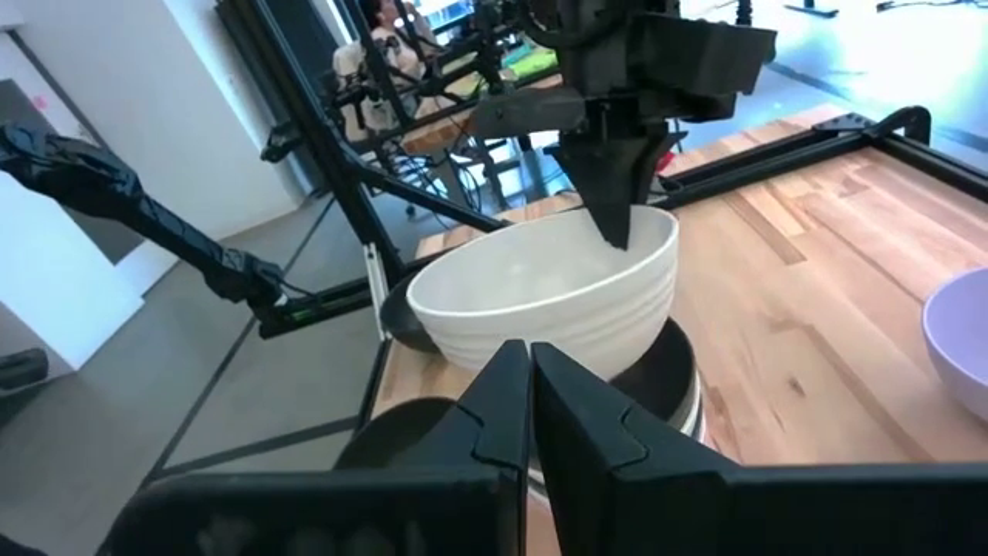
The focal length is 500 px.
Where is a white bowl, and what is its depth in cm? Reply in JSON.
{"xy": [536, 284], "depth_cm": 35.3}
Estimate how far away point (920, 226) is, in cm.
54.2
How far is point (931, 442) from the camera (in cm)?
36.2
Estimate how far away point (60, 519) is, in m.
2.229
